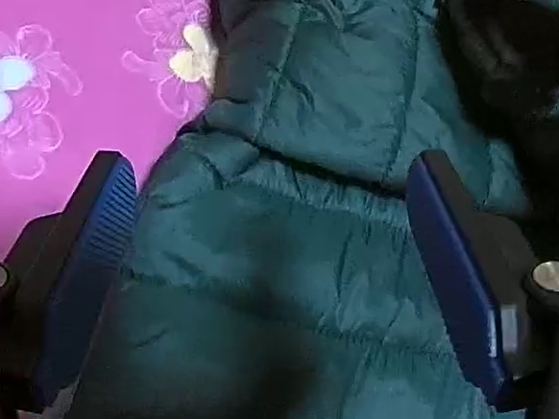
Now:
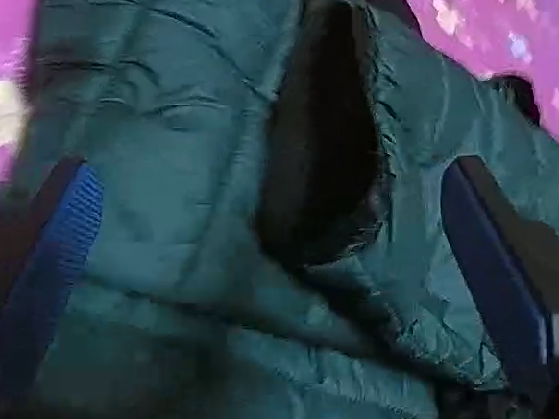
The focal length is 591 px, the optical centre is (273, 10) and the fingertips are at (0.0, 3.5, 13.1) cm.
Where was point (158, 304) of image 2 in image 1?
[365, 189]
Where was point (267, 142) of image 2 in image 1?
[440, 48]
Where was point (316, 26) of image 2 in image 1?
out of view
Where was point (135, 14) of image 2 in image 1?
out of view
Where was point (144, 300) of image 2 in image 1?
[352, 186]
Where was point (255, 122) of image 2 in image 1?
[426, 34]
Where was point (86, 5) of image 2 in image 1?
out of view
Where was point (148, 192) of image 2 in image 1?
[349, 89]
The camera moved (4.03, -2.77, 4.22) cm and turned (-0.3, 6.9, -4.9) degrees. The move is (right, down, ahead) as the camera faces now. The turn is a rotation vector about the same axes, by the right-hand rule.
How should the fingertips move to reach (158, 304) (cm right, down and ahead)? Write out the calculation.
In image 1: (365, 189)
Lens distortion: too large to triangulate
Estimated depth ≈ 17.3 cm
Right of the camera ≈ -3.7 cm
Down from the camera ≈ 9.6 cm
Offset = (right, down, depth) - fingertips = (-3.7, 9.6, 17.3) - (0.0, 3.5, 13.1) = (-3.7, 6.1, 4.2) cm
Between the fingers? no
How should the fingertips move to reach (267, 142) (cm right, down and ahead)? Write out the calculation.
In image 1: (440, 48)
Lens distortion: small
Without the rotation = (440, 48) rotated by (0.3, -6.9, 4.9) degrees = (362, 55)
Disparity in x = 362 - 267 = 95 px
Pixels from centre = 362 - 273 = 89 px
Depth = (focal length × move right - pixels from centre × move ahead) / disparity = (591 × 4.03 - 89 × 4.22) / 95 = (2381.73 - 375.58) / 95 = 2006.15 / 95 = 21.1 cm
Right of the camera = (x - centre x) × depth / focal length = (267 - 273) × 21.1 / 591 = -0.2 cm
Down from the camera = (y - centre y) × depth / focal length = (142 - 10) × 21.1 / 591 = 4.7 cm
Offset = (right, down, depth) - fingertips = (-0.2, 4.7, 21.1) - (0.0, 3.5, 13.1) = (-0.2, 1.2, 8.0) cm
Between the fingers? no
